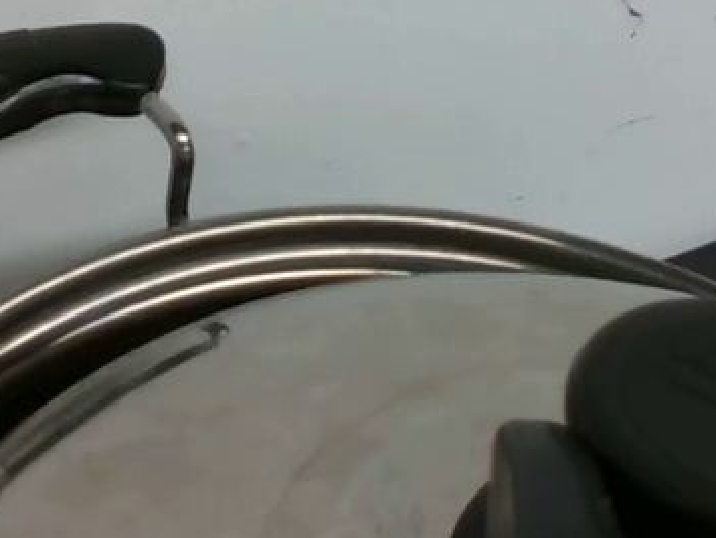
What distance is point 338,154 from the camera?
318 mm

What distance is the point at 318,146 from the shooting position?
0.313 meters

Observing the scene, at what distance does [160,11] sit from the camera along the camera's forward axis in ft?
0.873

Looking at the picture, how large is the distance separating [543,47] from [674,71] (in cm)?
5.7

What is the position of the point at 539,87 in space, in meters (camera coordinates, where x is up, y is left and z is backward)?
(0.051, -0.051, -0.345)

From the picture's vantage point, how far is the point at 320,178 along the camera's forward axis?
320mm

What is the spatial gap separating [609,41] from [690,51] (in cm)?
3.5

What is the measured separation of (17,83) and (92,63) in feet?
0.048

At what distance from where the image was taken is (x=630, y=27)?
0.351 metres

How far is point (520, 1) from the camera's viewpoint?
1.058ft

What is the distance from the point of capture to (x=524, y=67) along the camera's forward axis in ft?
1.106

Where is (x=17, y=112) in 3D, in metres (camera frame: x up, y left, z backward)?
(0.029, 0.064, -0.224)

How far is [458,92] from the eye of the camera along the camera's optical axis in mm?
328

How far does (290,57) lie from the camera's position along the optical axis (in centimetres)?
29.2

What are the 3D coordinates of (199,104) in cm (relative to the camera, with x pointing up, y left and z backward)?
(3.9, 3.8, -28.6)

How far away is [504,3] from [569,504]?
0.243m
